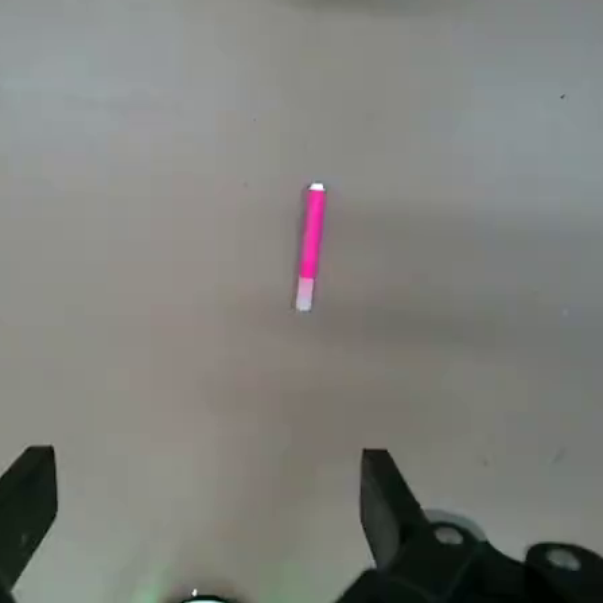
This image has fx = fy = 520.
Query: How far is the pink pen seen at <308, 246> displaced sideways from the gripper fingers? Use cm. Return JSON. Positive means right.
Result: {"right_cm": 7.3}
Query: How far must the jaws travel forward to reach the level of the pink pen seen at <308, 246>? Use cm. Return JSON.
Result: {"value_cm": 39.0}
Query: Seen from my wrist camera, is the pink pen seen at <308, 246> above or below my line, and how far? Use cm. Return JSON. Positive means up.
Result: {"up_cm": 4.3}
